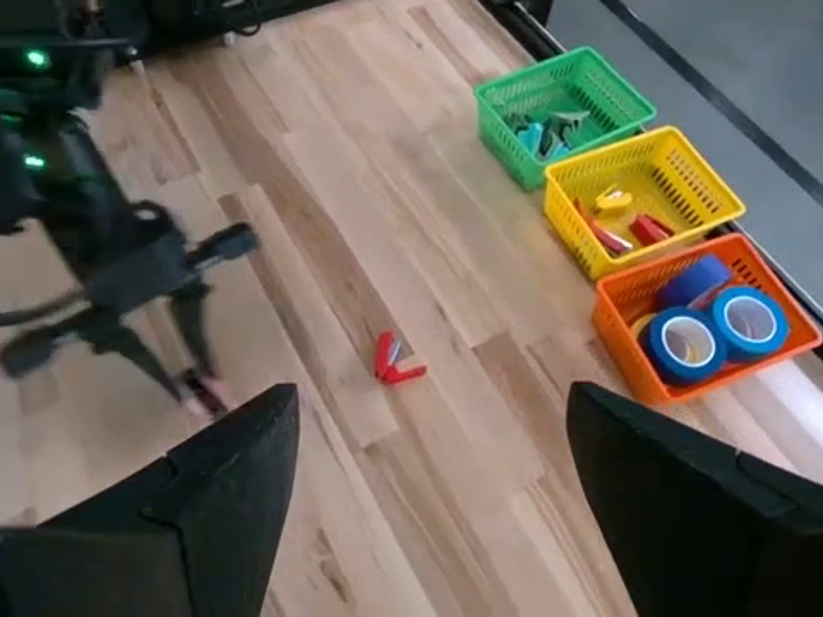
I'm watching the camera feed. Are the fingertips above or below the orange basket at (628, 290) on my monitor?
The fingertips appear below the orange basket at (628, 290) in the photo.
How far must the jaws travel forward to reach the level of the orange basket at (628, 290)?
The orange basket at (628, 290) is 14.2 inches ahead.
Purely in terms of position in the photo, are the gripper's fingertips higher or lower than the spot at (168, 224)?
In the photo, the gripper's fingertips appear lower than the spot at (168, 224).
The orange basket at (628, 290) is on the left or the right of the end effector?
Right, judging by the image.
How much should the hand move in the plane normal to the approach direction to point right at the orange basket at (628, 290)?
Shift 7.7 inches to the right and 3.8 inches down.
